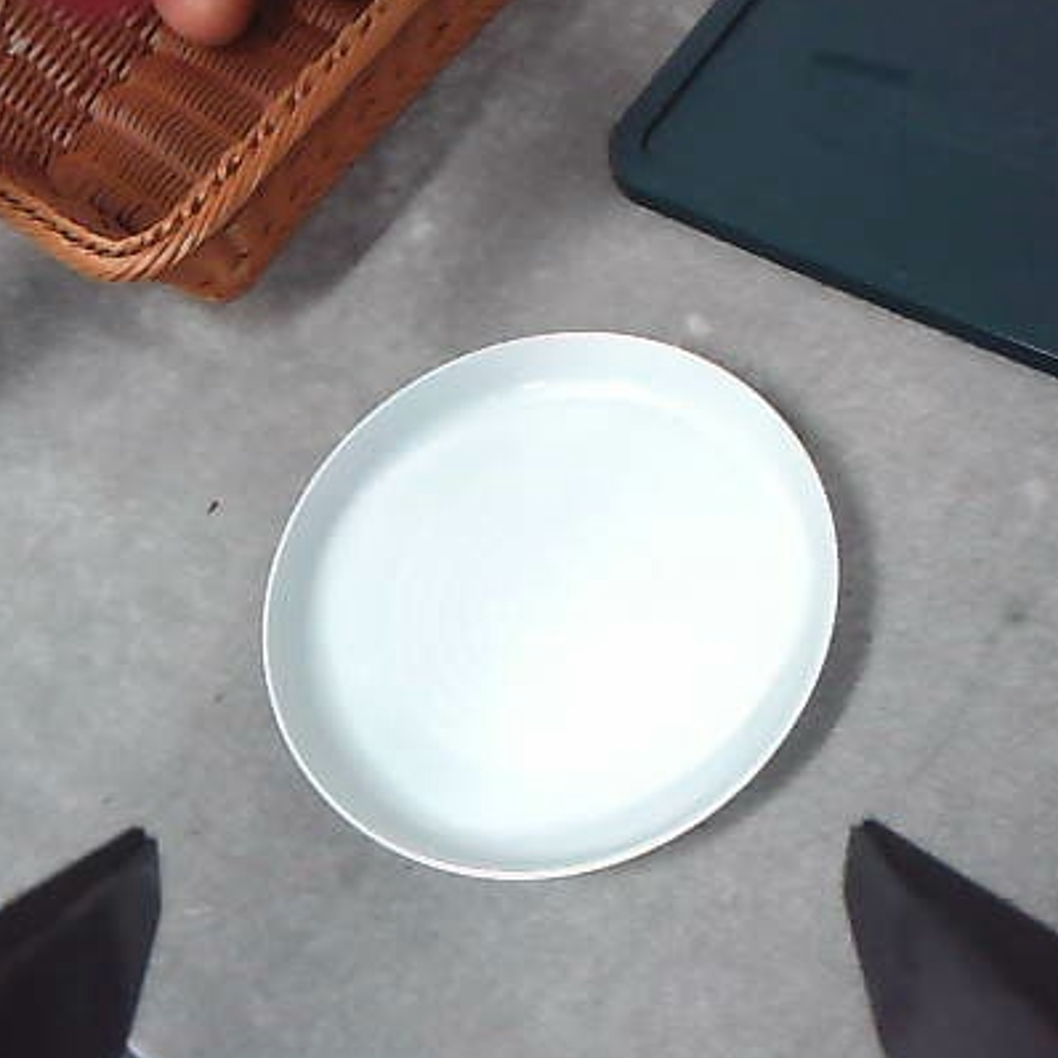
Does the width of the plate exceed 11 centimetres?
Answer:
Yep.
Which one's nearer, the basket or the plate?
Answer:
Of the two, the basket and the plate, the one nearest the camera is the plate.
